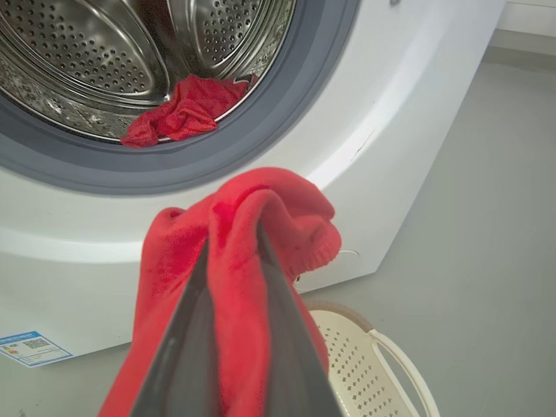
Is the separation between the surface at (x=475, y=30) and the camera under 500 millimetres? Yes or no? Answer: yes
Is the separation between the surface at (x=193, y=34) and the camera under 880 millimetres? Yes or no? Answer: yes
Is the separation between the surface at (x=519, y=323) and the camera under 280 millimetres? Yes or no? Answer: no
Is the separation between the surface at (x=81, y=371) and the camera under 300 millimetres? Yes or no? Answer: no
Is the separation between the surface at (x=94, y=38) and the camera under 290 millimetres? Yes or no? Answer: no
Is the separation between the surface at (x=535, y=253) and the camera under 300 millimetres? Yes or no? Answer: no
